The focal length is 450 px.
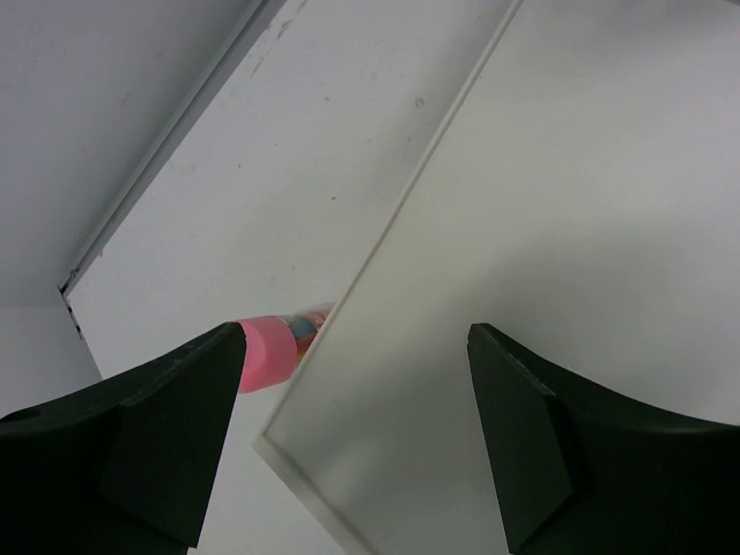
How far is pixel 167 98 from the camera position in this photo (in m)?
0.469

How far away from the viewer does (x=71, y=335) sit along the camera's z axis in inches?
25.23

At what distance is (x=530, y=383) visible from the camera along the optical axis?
93mm

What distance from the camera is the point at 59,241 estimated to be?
55.5cm

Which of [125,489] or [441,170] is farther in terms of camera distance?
[441,170]

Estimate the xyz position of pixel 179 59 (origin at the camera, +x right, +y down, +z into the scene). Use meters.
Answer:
(-0.192, -0.223, 0.444)

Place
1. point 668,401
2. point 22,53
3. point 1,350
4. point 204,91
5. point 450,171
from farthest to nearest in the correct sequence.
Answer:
point 1,350, point 204,91, point 22,53, point 450,171, point 668,401

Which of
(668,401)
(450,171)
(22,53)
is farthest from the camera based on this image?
(22,53)

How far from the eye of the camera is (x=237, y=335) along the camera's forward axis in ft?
0.471

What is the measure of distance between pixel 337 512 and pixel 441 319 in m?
0.087

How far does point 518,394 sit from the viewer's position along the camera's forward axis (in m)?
0.100

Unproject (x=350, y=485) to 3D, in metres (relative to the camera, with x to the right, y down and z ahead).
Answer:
(-0.008, 0.077, 0.172)

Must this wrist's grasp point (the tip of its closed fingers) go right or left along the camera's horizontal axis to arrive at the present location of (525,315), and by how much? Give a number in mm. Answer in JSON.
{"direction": "right", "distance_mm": 54}

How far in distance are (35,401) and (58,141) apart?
328 mm

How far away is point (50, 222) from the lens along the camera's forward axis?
52.5 cm

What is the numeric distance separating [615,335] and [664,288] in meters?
0.018

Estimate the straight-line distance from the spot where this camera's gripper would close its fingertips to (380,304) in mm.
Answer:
21

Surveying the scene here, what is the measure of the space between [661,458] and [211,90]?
484mm

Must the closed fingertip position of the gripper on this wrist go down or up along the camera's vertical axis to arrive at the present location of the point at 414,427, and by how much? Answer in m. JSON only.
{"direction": "down", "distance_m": 0.034}

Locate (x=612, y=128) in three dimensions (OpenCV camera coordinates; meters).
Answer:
(0.069, -0.045, 0.130)

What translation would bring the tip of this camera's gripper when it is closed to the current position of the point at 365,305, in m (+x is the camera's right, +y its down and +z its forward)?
(0.003, -0.008, 0.019)

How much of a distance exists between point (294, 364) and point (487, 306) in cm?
15.0

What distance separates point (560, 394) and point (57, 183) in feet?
1.864

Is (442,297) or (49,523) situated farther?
(442,297)

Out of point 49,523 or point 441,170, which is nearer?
point 49,523

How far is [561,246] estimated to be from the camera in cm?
13.7

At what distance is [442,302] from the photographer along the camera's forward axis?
0.155 metres
